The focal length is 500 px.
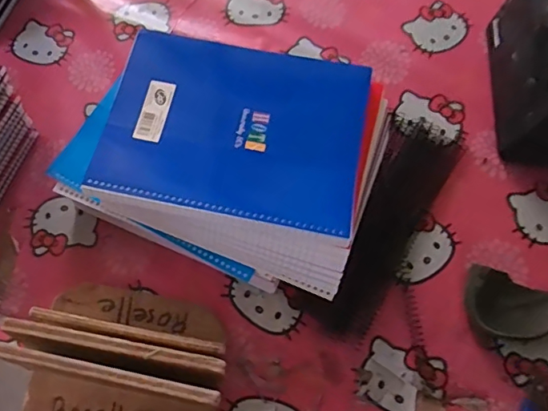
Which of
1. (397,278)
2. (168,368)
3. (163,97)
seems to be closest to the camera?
(168,368)

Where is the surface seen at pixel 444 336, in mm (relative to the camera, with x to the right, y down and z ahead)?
(168, 135, 561)

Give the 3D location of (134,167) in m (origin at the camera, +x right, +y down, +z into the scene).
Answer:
(-0.136, -0.038, 0.477)

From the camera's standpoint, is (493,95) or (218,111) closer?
(218,111)

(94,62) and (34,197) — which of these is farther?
(94,62)

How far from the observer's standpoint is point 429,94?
0.70 metres

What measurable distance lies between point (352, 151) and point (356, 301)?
161 mm

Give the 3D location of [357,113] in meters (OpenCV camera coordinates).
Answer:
(0.079, -0.092, 0.539)

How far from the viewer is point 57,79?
0.64 meters

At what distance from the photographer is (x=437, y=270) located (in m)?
0.59

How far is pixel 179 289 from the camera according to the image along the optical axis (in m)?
0.55

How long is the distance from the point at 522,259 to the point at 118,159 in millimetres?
447

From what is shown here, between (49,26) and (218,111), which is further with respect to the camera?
(49,26)

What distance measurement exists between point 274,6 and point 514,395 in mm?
548

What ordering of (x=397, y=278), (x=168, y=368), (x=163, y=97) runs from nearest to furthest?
(x=168, y=368), (x=163, y=97), (x=397, y=278)

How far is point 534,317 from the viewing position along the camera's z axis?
569 mm

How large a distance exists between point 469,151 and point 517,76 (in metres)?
0.10

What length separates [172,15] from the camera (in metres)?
0.71

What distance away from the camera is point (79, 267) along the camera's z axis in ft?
1.75

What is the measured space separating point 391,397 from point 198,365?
0.23 meters

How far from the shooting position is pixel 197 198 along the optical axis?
47.1 cm

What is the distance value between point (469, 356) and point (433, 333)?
0.130ft

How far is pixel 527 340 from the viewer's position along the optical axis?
22.29 inches
